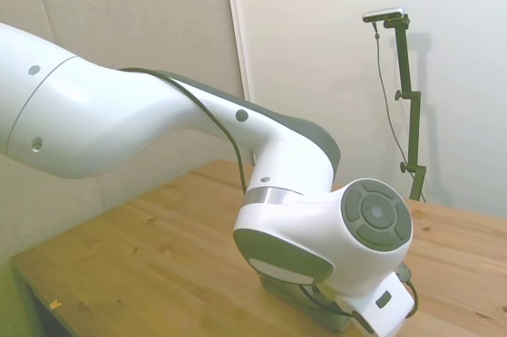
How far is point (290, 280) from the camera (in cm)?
37.5
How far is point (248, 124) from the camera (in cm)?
40.6
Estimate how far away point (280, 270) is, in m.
0.362
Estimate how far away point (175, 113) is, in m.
0.362
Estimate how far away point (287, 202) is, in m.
0.356
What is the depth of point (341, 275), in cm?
36.6
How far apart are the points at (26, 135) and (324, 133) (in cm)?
29.3
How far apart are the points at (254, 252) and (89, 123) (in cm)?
19.4
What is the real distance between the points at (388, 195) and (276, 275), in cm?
15.0
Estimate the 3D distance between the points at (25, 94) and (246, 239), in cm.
23.3
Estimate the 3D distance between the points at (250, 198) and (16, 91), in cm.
23.1
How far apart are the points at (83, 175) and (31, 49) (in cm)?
11.6
